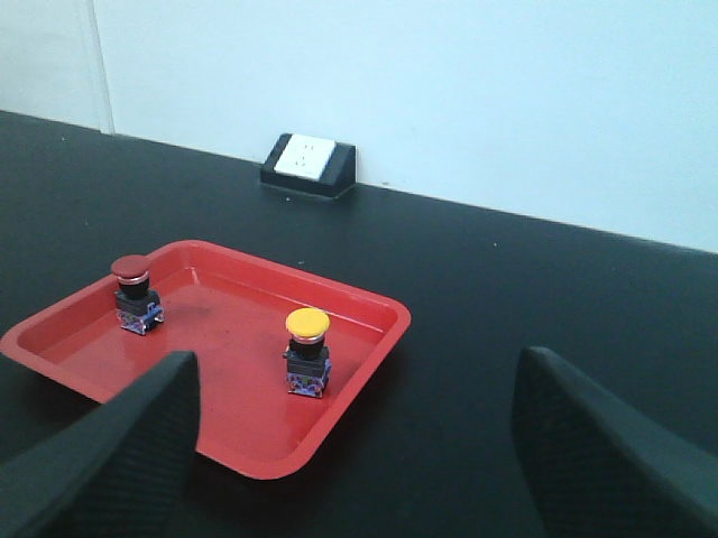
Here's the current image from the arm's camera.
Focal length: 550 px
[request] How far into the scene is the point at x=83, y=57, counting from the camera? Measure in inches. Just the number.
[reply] 44.9
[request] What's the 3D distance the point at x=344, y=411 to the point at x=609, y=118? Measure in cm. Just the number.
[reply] 58.6
